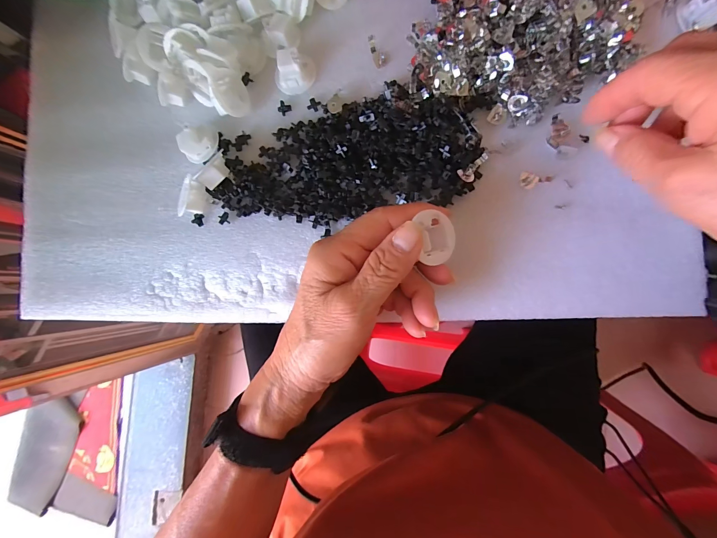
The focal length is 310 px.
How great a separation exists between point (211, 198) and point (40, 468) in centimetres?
154.0

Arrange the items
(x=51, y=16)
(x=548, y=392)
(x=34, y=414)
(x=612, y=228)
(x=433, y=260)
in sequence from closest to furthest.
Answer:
(x=433, y=260) → (x=612, y=228) → (x=51, y=16) → (x=548, y=392) → (x=34, y=414)

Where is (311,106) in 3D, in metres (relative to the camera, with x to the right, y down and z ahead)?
(-0.036, -0.126, 0.242)

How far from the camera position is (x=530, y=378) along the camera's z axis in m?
0.419

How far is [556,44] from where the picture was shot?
20.4 cm

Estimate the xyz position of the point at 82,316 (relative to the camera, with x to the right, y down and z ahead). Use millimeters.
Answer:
(-238, 41, 267)

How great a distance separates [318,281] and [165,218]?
17.0cm

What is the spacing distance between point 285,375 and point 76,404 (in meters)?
1.373

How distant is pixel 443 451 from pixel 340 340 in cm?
17.4

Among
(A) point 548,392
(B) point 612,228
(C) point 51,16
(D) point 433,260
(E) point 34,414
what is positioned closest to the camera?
(D) point 433,260

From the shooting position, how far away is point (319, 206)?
0.764 feet

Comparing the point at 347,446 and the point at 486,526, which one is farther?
the point at 347,446

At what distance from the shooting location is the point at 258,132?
24.8 centimetres

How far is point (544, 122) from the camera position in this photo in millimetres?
215

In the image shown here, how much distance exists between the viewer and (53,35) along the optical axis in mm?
262

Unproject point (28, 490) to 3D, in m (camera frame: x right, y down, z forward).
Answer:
(-1.160, 0.776, 1.090)

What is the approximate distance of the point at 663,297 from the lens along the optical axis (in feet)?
0.667

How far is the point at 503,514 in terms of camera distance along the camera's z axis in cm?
19.5

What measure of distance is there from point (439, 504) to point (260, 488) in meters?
0.118

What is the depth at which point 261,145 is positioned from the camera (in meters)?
0.248

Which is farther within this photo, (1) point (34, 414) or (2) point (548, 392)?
(1) point (34, 414)

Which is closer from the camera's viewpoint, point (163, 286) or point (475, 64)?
point (475, 64)

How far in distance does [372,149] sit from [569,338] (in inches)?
15.18
